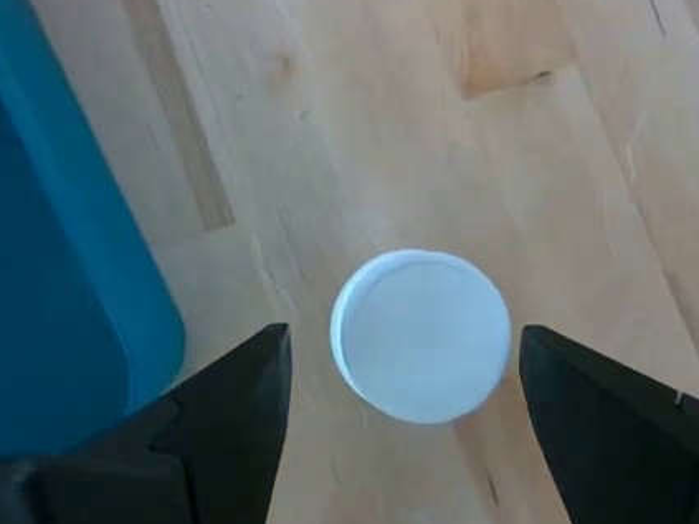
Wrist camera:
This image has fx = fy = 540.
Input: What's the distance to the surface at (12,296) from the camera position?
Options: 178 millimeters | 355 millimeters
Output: 178 millimeters
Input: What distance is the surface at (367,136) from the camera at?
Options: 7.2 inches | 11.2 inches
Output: 7.2 inches
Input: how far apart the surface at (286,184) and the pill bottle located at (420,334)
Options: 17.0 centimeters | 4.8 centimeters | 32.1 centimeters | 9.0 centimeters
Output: 9.0 centimeters
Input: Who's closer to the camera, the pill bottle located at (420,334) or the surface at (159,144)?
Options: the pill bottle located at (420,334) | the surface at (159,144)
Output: the pill bottle located at (420,334)
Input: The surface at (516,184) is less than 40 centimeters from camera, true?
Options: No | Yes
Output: Yes
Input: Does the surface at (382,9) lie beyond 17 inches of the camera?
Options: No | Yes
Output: No
